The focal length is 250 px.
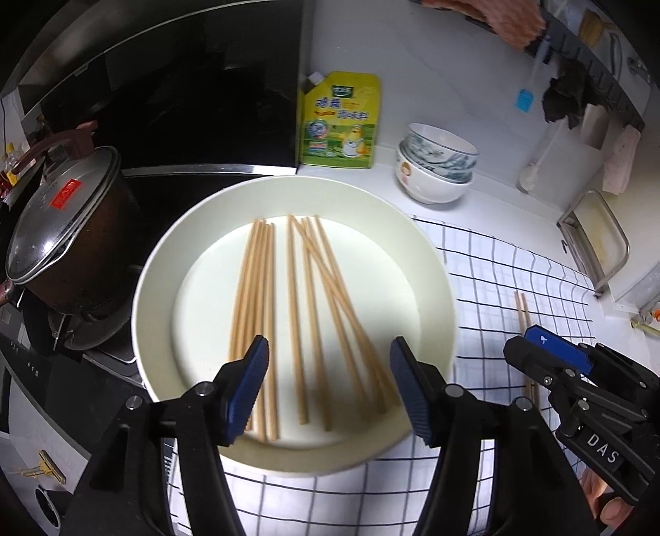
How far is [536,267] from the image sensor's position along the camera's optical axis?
1.099 feet

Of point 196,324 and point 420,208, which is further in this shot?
point 420,208

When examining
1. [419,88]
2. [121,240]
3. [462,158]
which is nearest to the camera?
[121,240]

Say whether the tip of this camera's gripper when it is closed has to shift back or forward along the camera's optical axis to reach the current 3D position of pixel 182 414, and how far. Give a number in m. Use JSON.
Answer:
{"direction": "back", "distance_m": 0.072}

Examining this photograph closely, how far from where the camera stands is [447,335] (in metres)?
0.198

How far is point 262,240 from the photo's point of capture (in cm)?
28.5

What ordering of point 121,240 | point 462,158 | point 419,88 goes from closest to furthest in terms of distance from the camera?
point 121,240
point 462,158
point 419,88

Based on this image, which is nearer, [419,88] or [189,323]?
[189,323]

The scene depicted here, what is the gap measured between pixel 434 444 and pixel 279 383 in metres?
0.173

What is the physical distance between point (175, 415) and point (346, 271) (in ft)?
0.767

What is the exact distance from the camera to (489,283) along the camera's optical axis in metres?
0.323

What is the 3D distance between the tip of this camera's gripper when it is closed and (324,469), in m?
0.092

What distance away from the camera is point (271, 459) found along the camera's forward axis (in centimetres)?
14.6

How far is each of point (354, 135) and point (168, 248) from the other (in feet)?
1.111

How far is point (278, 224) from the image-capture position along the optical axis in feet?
0.991

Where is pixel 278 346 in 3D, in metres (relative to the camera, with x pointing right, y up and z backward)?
(-0.048, -0.066, -0.227)

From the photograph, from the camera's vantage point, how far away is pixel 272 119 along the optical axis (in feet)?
1.056

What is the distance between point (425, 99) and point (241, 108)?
0.988 feet

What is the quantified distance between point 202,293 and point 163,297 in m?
0.044

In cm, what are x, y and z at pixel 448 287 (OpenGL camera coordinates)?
(11.0, -1.0, -21.6)

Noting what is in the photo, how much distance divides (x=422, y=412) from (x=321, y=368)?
0.158 m

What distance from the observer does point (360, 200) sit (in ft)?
0.913

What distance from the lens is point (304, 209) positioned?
30.5 centimetres

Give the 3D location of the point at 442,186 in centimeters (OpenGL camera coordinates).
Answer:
(16.6, 13.1, -32.8)

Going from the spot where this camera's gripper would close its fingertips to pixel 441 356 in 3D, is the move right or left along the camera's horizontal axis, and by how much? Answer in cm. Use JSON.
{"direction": "right", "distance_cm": 9.6}

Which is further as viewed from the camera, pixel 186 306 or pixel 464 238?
pixel 464 238

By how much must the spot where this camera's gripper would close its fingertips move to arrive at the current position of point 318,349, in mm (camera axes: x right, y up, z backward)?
(-10, -33, -98)
